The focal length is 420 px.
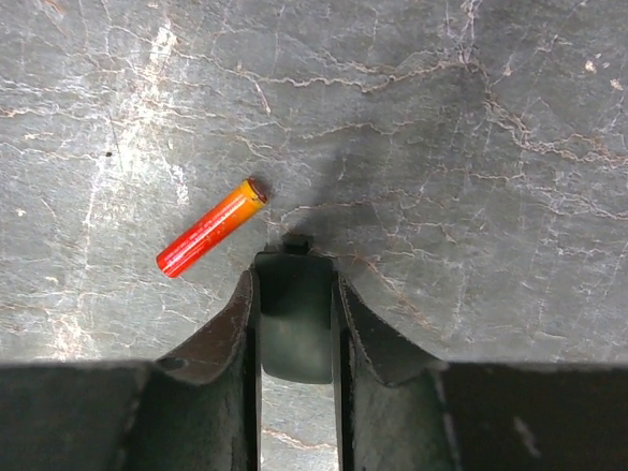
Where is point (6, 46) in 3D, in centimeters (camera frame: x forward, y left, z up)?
(12.2, 9.2, 5.7)

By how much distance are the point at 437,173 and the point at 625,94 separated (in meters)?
0.062

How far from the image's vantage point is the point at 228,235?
0.478 ft

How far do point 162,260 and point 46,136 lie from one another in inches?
2.13

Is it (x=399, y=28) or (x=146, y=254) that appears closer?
(x=399, y=28)

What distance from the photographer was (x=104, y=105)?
12.9 cm

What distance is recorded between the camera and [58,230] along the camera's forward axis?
0.470 ft

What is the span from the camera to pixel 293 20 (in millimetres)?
122

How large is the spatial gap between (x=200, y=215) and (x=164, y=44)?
0.178 ft

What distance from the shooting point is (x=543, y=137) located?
0.445 ft

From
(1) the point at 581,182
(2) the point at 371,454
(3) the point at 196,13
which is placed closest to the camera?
(2) the point at 371,454

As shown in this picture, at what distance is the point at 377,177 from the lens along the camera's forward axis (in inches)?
5.48

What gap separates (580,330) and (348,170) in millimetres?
111

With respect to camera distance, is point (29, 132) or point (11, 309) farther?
point (11, 309)

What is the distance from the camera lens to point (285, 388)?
17.0 centimetres

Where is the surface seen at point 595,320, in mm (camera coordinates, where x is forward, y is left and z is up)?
(161, -107, -32)

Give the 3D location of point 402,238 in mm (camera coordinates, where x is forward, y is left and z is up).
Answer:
(147, -31, -1)

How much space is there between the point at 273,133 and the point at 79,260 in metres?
0.083

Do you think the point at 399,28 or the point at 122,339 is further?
the point at 122,339

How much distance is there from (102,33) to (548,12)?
0.432ft

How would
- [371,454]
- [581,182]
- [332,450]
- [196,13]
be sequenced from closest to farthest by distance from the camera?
1. [371,454]
2. [196,13]
3. [581,182]
4. [332,450]

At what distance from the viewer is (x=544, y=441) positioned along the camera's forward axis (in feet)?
0.101

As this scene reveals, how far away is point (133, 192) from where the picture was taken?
139 millimetres
